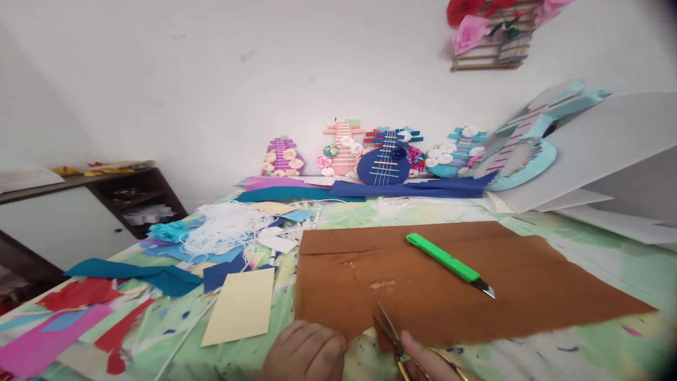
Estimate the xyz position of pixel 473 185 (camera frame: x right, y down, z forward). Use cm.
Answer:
(47.8, -2.6, 63.5)

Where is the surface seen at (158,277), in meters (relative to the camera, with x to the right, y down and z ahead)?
(-0.339, 0.218, 0.336)

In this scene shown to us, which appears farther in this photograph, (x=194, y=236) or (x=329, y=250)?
(x=194, y=236)

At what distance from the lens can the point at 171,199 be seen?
4.436ft

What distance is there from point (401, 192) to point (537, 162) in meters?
0.374

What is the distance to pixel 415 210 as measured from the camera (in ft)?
1.793

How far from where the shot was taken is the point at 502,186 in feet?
1.817

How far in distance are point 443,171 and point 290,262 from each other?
81.8 centimetres

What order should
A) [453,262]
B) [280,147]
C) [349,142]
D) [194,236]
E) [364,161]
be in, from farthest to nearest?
[280,147] > [349,142] > [364,161] > [194,236] > [453,262]

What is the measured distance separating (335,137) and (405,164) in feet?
1.196

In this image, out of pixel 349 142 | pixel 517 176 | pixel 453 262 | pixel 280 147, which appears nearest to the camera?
pixel 453 262

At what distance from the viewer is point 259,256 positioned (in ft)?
1.272

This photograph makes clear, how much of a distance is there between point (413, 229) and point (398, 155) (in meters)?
0.409

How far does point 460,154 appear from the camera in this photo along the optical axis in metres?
0.798

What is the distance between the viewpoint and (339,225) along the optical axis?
49.2 cm

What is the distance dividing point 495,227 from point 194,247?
0.738 metres

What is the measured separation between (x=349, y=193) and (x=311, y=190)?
14.7 centimetres

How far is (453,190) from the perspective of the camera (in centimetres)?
63.4

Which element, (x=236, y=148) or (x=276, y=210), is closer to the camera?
(x=276, y=210)

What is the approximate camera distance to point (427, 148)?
82.7 cm

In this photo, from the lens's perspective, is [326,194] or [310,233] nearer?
[310,233]

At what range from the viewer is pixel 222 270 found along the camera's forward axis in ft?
1.176

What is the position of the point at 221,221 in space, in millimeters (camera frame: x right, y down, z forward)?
(-312, 110, 475)
